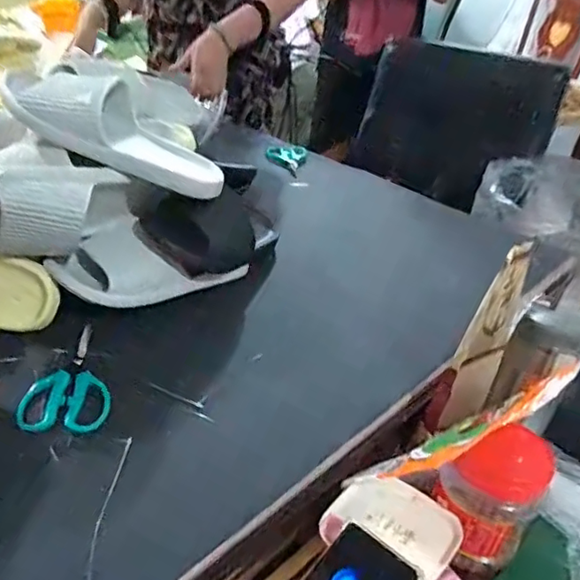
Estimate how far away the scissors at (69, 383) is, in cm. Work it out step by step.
Edges: (91, 336), (14, 419)
True size across the line of sight: about 12.1 cm
Size in pixels = sqrt((91 - 14)^2 + (419 - 336)^2) = 113 px
Focal length: about 570 px
Depth = focal length * true size / size in pixels = 570 * 12.1 / 113 = 61.0 cm
